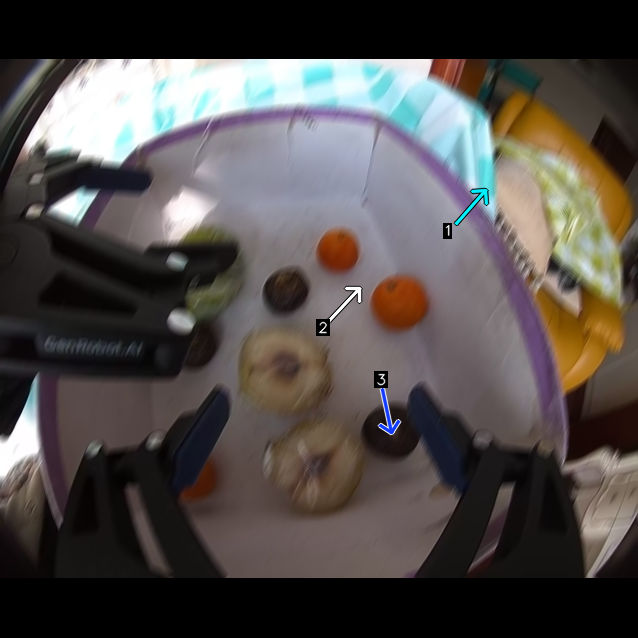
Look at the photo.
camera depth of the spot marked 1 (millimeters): 223
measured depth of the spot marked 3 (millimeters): 147
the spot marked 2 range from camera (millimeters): 219
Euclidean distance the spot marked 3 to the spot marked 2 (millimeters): 127
